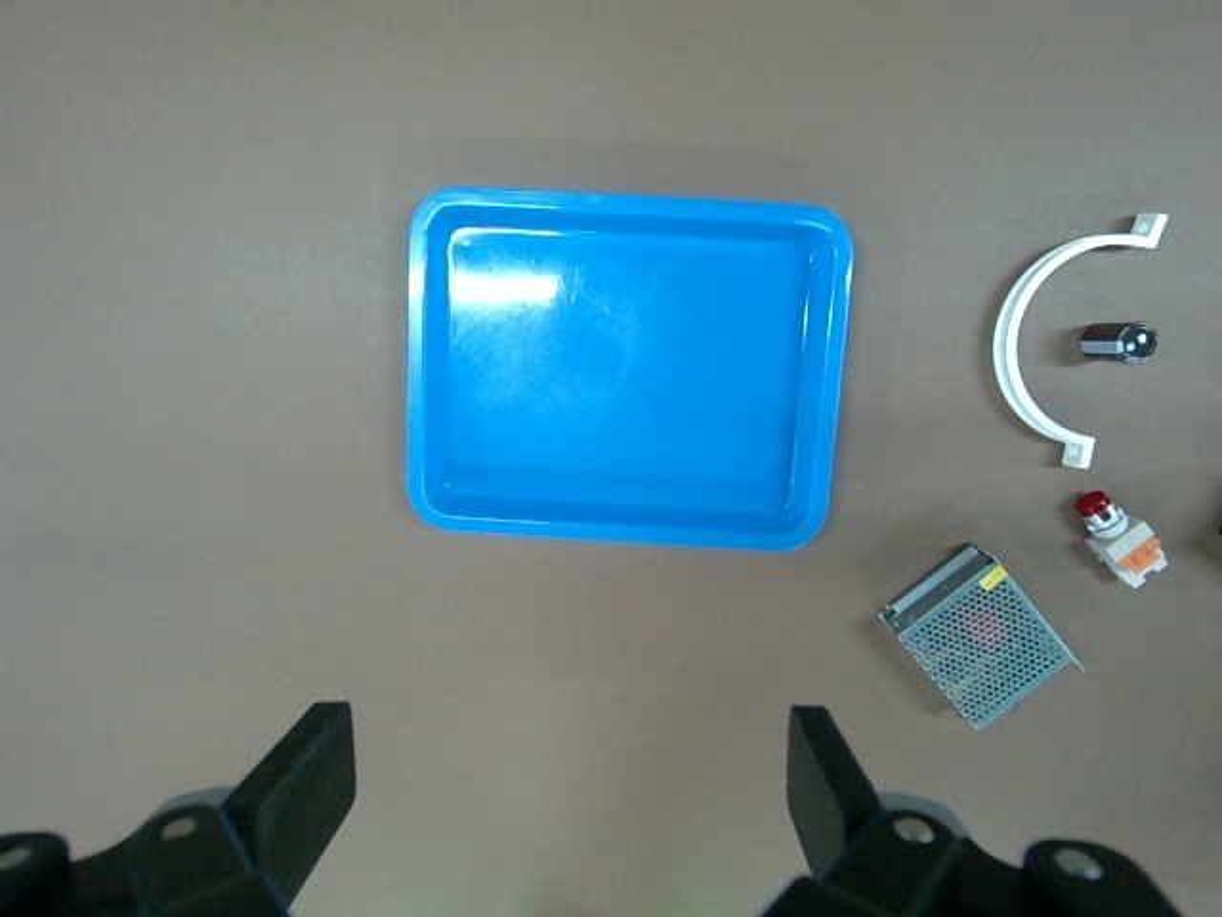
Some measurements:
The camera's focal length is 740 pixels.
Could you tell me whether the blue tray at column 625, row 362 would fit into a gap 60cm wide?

yep

